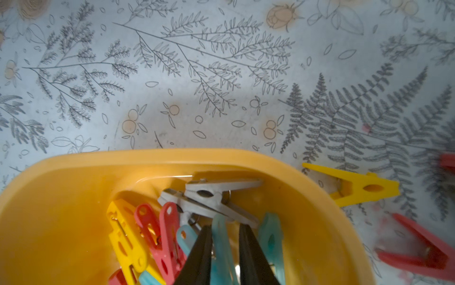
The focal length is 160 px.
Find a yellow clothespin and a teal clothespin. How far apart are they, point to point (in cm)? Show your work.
Yellow clothespin: pixel (357, 187), depth ≈ 10.1 cm
Teal clothespin: pixel (221, 237), depth ≈ 9.3 cm
Gap across the image ≈ 8.9 cm
Depth gap = 10.1 − 9.3 = 0.8 cm
Straight-line distance = √(gap across the image² + depth gap²) = √(8.9² + 0.8²) = 8.9 cm
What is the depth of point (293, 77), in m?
0.121
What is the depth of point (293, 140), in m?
0.119
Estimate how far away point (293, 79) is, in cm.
12.1
